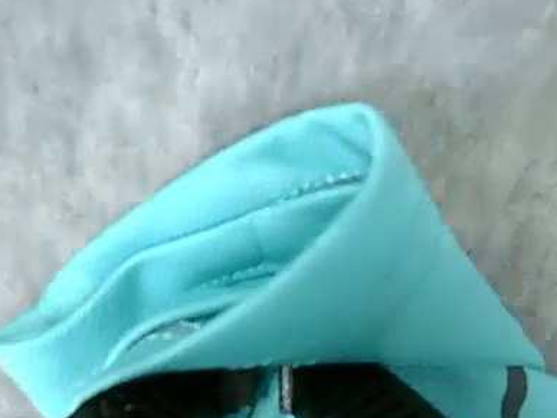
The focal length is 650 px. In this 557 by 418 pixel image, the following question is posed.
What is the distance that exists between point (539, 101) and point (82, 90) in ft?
0.25

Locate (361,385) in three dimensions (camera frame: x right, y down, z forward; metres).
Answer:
(0.013, 0.028, 0.104)

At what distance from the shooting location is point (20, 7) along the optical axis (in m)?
0.11

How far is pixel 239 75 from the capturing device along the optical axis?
0.11m

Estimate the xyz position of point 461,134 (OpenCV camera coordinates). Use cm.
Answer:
(3.1, -1.2, 11.0)

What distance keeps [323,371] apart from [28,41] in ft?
0.24

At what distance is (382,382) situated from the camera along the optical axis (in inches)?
4.13

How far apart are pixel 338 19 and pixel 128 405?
68 mm

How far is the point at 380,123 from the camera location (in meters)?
0.11

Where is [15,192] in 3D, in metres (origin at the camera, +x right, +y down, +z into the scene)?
(-0.047, -0.003, 0.118)

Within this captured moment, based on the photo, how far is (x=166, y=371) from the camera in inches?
4.30

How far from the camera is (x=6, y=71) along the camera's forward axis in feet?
0.36

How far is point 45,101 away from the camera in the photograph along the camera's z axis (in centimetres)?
11.2

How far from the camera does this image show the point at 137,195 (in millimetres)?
117

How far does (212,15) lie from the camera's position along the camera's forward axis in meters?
0.10

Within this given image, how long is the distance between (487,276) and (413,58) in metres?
0.04

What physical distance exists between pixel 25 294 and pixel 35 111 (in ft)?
0.12
